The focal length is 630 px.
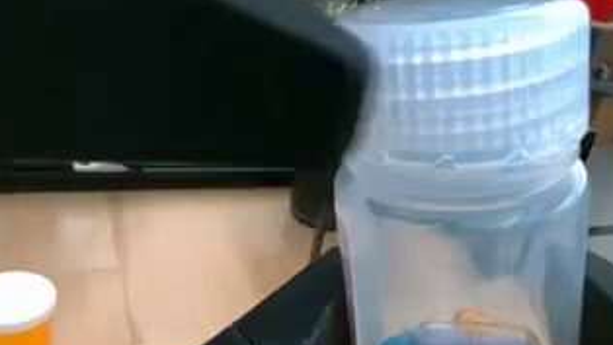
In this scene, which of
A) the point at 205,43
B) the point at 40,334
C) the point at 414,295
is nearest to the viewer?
the point at 205,43

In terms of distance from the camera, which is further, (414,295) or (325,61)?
(414,295)

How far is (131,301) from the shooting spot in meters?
0.474

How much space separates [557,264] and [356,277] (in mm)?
27

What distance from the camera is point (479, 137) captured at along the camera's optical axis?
0.231 feet

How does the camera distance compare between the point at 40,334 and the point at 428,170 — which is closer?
the point at 428,170

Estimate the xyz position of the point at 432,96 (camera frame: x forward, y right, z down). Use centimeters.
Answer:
(6.9, 1.4, -0.9)

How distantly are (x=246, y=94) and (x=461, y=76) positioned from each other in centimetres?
2.5

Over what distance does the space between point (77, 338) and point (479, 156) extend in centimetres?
41.3

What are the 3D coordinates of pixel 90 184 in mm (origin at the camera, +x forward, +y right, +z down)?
(595, -190, 10)

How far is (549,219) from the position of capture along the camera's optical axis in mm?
77

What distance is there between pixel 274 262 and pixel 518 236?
1.558ft

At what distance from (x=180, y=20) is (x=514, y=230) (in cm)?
4.6

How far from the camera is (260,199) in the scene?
0.635m

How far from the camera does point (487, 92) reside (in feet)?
0.226

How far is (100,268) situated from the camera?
0.503m

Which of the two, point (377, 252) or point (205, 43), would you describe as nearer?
point (205, 43)

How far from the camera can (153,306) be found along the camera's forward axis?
0.473 metres

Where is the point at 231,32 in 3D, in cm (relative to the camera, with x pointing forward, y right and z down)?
(5.6, -0.6, -1.2)

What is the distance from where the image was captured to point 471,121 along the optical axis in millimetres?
70

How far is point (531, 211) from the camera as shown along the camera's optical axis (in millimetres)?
76

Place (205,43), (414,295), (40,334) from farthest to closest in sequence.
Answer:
1. (40,334)
2. (414,295)
3. (205,43)
